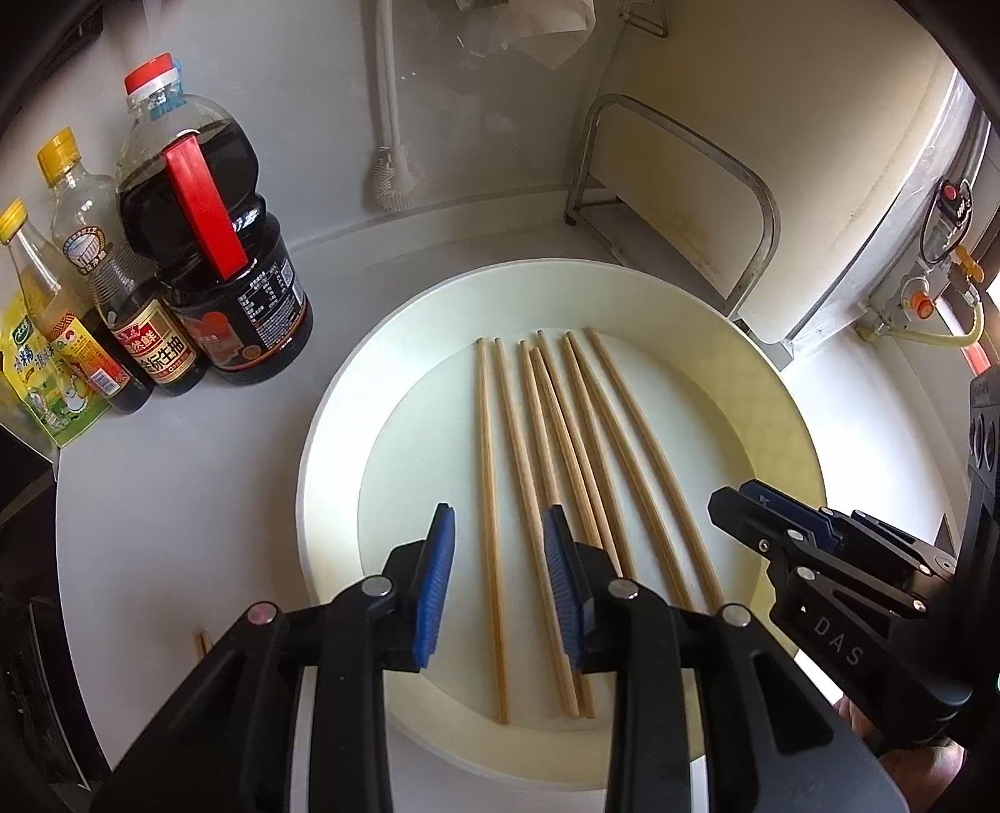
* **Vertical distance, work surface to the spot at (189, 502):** 0 mm.
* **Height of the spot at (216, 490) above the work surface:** 0 mm.
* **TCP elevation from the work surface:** 105 mm.
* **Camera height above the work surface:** 236 mm.
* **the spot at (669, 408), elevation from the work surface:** 27 mm.
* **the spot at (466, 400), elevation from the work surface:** 26 mm.
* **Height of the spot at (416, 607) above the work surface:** 149 mm.
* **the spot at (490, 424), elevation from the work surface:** 29 mm.
